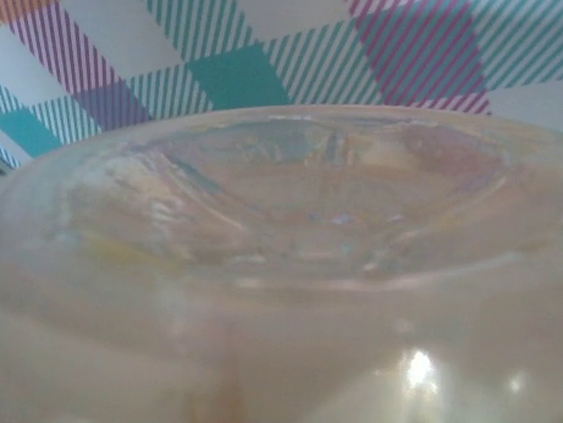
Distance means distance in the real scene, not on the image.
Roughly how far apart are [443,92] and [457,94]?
0.44 inches

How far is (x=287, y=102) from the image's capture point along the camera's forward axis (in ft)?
1.522

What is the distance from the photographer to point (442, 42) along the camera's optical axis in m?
0.364

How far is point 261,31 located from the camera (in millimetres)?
412

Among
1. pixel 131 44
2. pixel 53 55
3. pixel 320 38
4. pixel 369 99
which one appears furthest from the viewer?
pixel 53 55

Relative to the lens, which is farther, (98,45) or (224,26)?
(98,45)

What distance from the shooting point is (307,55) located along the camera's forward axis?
0.415m

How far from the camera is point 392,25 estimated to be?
36.8cm

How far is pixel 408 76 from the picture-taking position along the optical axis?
15.63 inches

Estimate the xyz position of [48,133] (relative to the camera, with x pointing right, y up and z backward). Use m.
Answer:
(-0.300, 0.100, -0.646)

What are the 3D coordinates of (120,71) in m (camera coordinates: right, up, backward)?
(-0.163, 0.142, -0.508)

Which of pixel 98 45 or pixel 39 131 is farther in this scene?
pixel 39 131

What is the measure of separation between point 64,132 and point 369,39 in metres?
0.425

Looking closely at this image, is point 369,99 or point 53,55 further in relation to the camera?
point 53,55

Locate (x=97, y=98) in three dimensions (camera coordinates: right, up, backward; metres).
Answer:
(-0.204, 0.125, -0.555)

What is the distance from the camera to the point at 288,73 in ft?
1.434

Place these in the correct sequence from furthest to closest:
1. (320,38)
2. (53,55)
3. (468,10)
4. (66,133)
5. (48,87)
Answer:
(66,133), (48,87), (53,55), (320,38), (468,10)

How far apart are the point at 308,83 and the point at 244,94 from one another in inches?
2.77

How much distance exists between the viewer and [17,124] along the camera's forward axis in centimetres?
65.2

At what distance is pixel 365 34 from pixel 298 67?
2.78 inches

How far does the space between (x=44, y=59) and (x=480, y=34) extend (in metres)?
0.439

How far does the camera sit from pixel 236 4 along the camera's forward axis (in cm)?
40.1

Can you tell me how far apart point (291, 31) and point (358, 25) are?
0.189 ft
